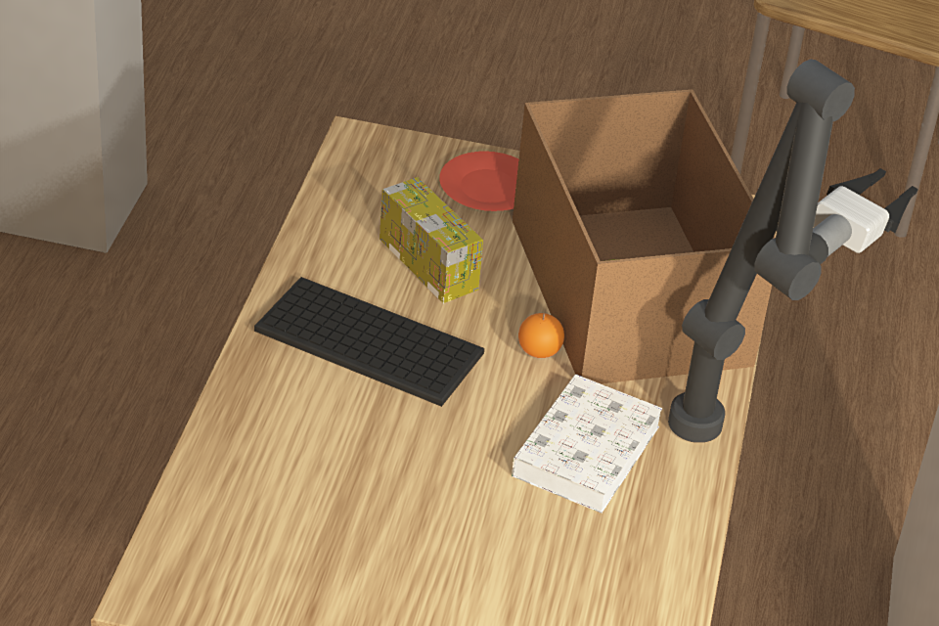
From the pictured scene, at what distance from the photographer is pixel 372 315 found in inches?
117.71

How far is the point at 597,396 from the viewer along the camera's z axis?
2.86 m

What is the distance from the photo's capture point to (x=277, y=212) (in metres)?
4.38

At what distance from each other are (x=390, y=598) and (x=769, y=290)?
2.316 feet

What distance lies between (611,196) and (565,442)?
561mm

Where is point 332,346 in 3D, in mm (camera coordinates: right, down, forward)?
(-192, 47, 2930)

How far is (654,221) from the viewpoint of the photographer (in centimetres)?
322.8

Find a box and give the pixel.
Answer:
(430,240)

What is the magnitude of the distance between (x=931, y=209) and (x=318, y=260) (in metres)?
1.91

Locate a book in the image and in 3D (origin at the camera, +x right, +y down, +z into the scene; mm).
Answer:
(587,443), at (157, 174, 2790)

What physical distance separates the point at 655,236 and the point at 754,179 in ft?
4.74

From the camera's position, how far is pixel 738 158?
14.857 ft

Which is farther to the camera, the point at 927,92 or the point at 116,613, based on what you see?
the point at 927,92

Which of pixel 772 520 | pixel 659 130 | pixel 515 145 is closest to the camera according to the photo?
pixel 659 130

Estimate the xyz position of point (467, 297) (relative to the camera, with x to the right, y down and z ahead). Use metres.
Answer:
(-0.004, -0.022, 3.060)

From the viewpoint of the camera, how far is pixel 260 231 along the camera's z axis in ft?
14.20

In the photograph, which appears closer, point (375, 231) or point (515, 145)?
point (375, 231)

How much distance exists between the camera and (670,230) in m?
3.21

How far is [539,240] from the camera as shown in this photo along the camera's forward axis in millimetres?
3064
